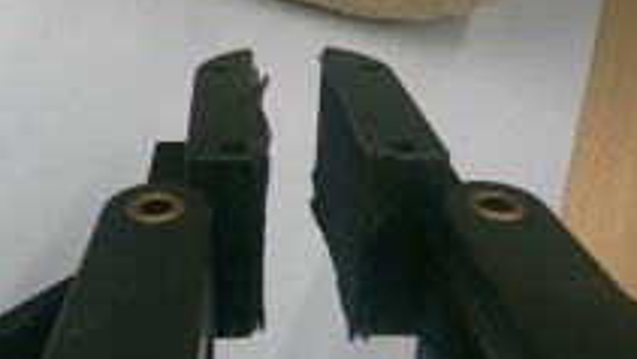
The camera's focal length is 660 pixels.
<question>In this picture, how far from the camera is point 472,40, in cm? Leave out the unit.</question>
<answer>21.6</answer>
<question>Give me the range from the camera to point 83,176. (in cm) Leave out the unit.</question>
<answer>15.5</answer>
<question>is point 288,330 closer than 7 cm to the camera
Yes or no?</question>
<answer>No.</answer>
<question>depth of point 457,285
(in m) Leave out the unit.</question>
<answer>0.073</answer>
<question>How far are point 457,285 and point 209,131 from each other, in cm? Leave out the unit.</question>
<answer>3.8</answer>
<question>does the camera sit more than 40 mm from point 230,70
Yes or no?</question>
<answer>Yes.</answer>
